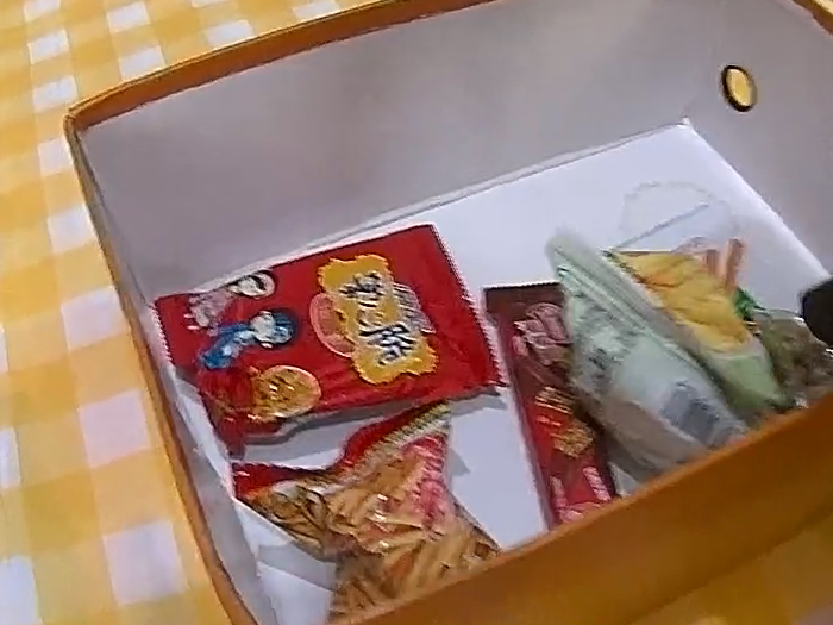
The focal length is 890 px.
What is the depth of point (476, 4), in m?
0.32
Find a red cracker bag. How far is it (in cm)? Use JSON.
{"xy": [375, 320], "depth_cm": 34.0}
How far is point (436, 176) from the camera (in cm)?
38.9
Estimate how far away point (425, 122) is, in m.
0.36
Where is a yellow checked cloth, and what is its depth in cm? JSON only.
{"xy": [51, 513], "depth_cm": 34.0}
